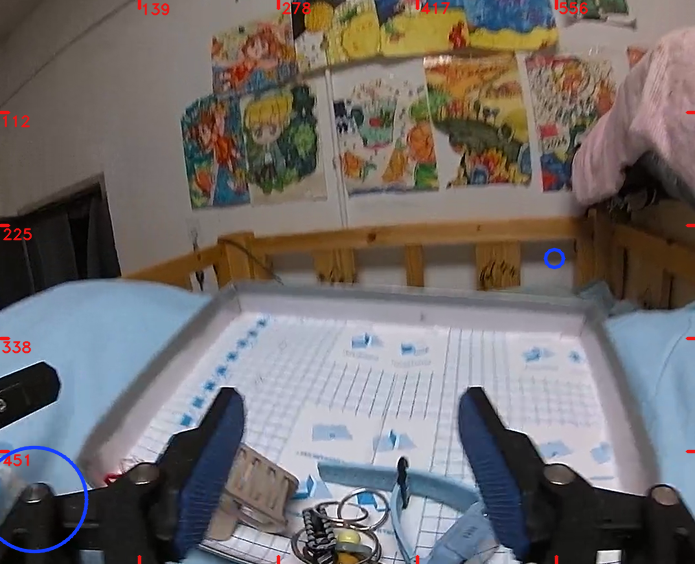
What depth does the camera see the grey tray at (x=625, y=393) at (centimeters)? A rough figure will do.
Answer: The estimated depth of the grey tray at (x=625, y=393) from the camera is 21 cm.
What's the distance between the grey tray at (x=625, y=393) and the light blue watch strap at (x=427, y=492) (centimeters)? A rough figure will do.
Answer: The straight-line distance between the grey tray at (x=625, y=393) and the light blue watch strap at (x=427, y=492) is 15 cm.
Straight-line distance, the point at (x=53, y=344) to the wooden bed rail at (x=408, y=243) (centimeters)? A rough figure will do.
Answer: The segment joining the point at (x=53, y=344) and the wooden bed rail at (x=408, y=243) has a length of 87 cm.
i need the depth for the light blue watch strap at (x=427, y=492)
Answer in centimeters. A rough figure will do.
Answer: The distance between the camera and the light blue watch strap at (x=427, y=492) comes out to 19 cm.
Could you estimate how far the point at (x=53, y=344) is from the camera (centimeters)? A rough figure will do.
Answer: Relative to the camera, the point at (x=53, y=344) sits at a depth of 31 cm.
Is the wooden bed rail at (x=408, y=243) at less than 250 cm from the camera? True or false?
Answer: True.
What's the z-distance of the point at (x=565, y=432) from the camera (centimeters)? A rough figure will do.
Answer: The range from the camera to the point at (x=565, y=432) is 22 cm.
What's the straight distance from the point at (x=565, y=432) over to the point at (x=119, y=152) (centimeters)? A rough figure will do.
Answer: The straight-line distance between the point at (x=565, y=432) and the point at (x=119, y=152) is 162 cm.
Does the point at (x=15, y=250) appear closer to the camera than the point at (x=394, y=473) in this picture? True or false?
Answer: False.
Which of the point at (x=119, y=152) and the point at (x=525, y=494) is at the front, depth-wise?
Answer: In the comparison between the point at (x=119, y=152) and the point at (x=525, y=494), the closer to the camera is the point at (x=525, y=494).
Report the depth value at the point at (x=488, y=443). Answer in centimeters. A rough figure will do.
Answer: In camera coordinates, the point at (x=488, y=443) has a depth of 8 cm.
